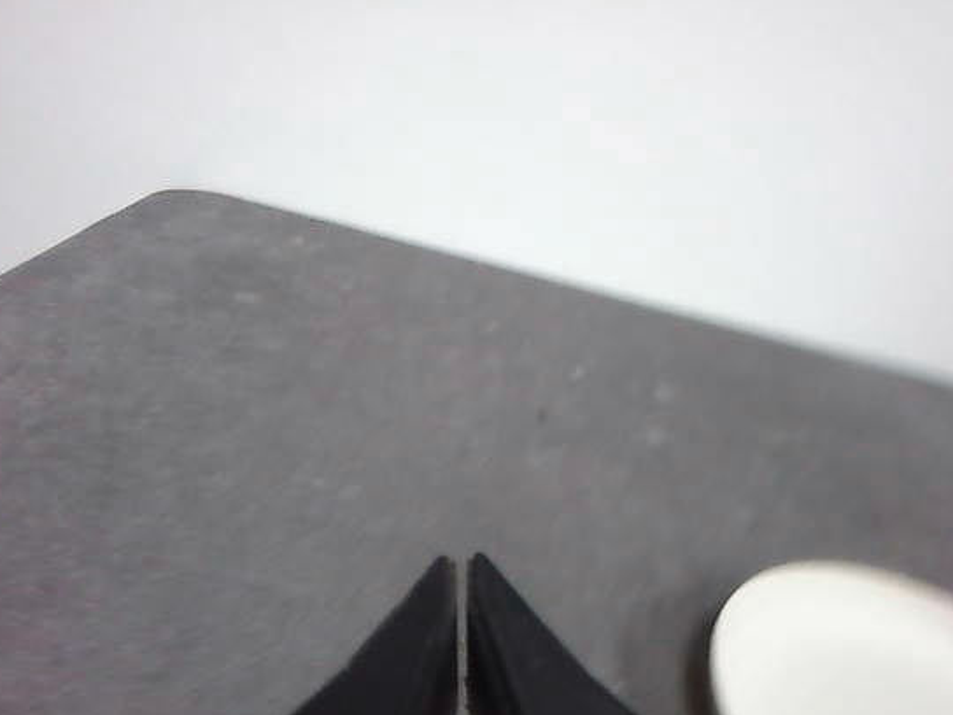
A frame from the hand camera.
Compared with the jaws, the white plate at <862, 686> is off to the right.
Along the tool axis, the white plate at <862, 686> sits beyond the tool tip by 0.171m.
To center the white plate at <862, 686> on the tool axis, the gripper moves 0.170m to the right and 0.169m down.
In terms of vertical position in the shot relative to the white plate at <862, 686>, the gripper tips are further up.
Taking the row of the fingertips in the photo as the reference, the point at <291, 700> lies below it.
